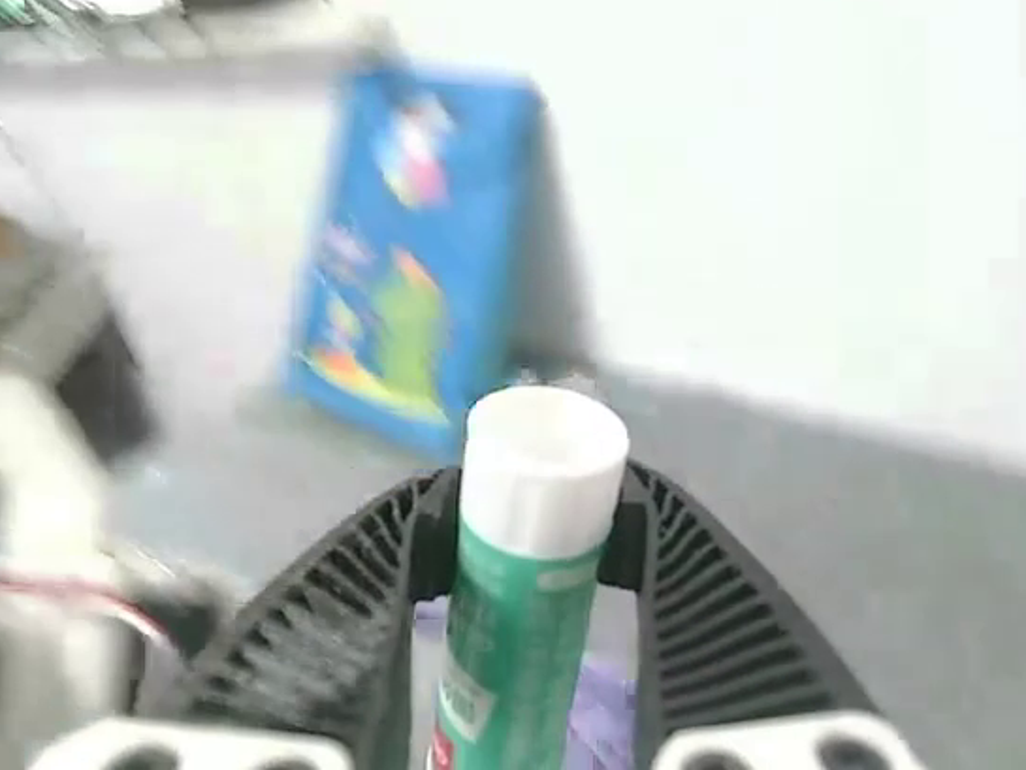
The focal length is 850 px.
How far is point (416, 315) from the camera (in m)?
0.622
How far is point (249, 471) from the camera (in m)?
0.636
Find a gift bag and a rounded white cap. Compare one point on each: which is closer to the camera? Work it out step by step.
Gift bag: pixel (401, 337), depth ≈ 63.0 cm
Rounded white cap: pixel (556, 514), depth ≈ 10.1 cm
Compare the depths: 10.1 < 63.0
Closer: rounded white cap
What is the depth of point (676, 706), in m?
0.079
